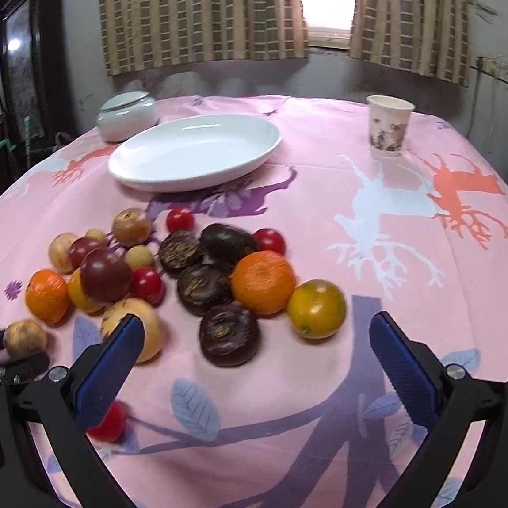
If the camera's axes are x right, y down, z forward, what are the coordinates of the paper cup relative to the camera, in centimeters? (18.6, -17.5, 32.2)
